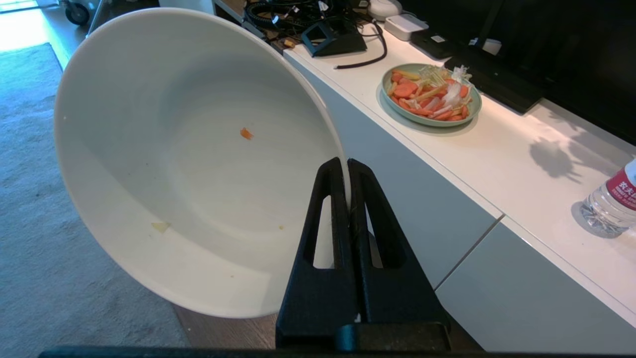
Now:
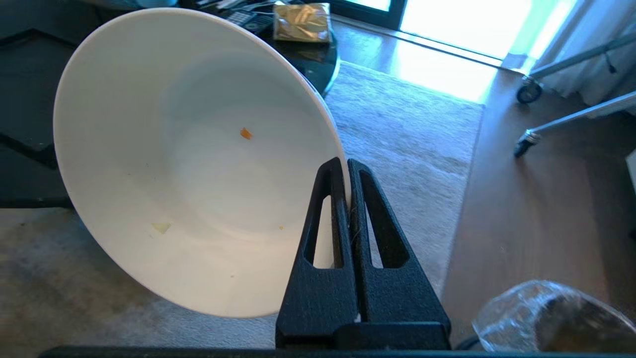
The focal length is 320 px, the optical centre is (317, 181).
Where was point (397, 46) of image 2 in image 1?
hidden
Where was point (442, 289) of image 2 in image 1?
hidden
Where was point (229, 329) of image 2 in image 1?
[134, 319]
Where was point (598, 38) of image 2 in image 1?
out of view
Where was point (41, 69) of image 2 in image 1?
out of view
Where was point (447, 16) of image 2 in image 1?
out of view
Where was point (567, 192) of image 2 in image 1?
hidden
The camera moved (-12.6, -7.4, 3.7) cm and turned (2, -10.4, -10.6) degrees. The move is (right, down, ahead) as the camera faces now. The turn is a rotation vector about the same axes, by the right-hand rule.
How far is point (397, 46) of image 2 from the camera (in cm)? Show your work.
Match in image 1: hidden, so can't triangulate
Depth ≈ 171.7 cm
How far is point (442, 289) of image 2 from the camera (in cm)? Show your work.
Match in image 1: hidden, so can't triangulate
Depth ≈ 83.7 cm
